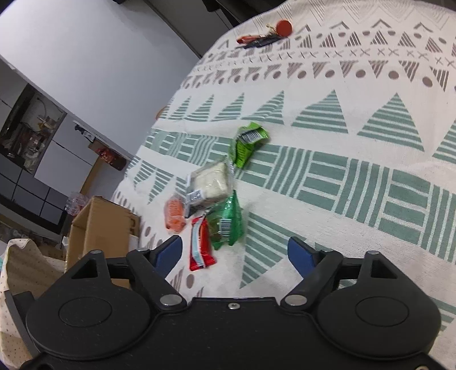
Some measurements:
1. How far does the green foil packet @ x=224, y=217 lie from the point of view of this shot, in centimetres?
About 19.7 centimetres.
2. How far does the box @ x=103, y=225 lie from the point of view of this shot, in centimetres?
About 27.6 centimetres.
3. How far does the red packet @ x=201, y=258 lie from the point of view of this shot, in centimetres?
About 21.9 centimetres.
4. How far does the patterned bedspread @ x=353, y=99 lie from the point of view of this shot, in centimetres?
About 19.9 centimetres.
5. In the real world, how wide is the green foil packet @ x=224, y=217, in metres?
About 0.035 metres.
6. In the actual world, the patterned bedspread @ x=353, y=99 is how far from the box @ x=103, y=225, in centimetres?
About 37.7 centimetres.
